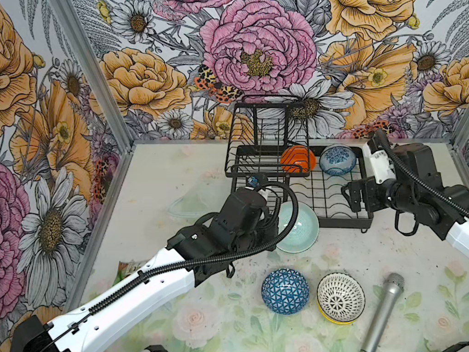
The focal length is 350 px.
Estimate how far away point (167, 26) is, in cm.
95.7
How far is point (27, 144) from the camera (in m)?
0.784
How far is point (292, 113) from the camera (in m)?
1.187
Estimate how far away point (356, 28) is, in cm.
96.9
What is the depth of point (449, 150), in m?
1.242
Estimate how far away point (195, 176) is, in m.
1.158
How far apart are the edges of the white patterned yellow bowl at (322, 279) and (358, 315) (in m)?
0.113
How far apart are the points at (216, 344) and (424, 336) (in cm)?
49.3
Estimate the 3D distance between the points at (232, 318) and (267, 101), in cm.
66.8
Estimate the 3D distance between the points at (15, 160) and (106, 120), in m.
0.423
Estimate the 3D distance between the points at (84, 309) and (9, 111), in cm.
53.0
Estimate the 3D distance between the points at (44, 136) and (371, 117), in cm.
96.4
